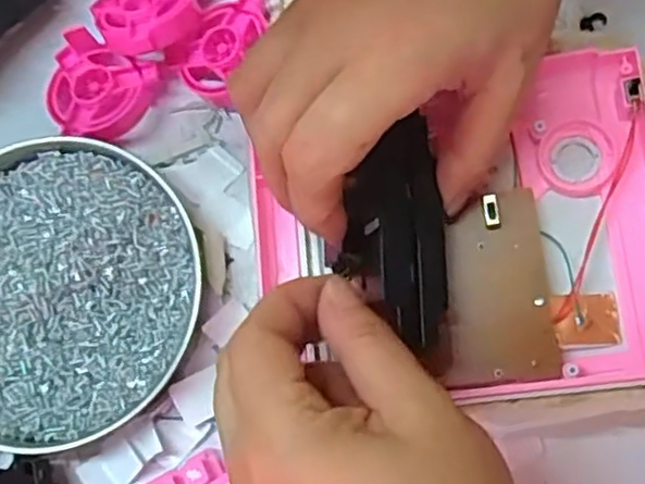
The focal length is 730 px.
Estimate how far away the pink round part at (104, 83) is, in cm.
34.5
